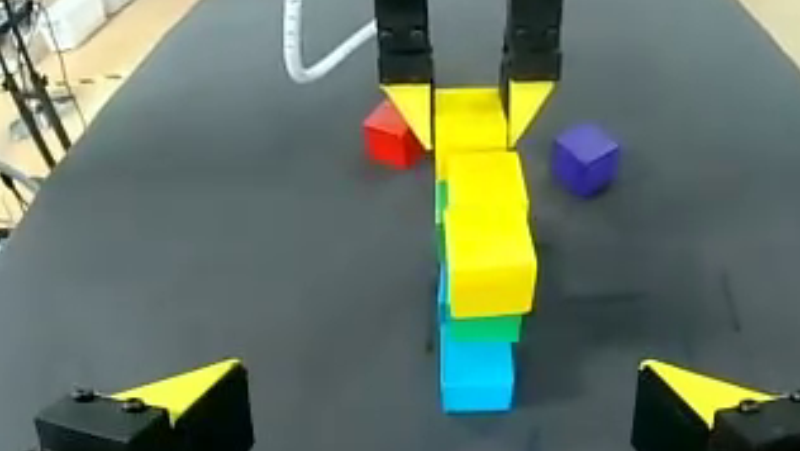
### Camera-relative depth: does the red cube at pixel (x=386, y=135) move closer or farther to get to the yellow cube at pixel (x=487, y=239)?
Closer

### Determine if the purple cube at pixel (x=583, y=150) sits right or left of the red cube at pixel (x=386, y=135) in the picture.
Right

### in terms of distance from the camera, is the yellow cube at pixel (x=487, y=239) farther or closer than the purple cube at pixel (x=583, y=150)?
Closer

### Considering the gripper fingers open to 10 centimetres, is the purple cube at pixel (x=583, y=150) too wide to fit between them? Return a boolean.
False

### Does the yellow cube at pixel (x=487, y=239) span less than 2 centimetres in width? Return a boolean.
False

